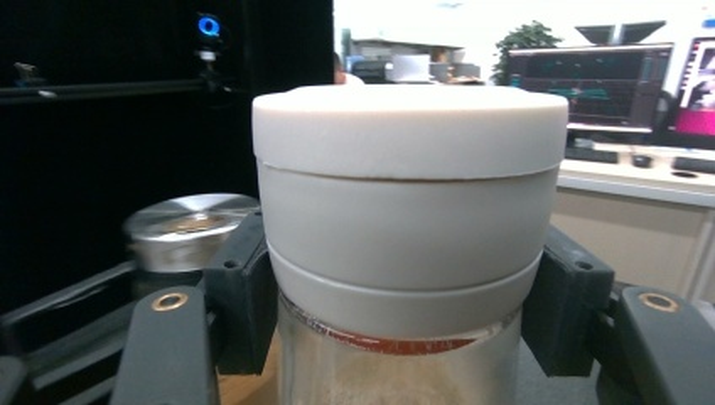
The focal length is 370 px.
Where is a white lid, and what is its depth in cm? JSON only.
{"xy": [376, 130], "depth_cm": 5.5}
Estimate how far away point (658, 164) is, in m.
1.351
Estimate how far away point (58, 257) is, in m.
1.043
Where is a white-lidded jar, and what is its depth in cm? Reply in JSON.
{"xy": [408, 169], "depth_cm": 5.6}
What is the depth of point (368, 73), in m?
2.508
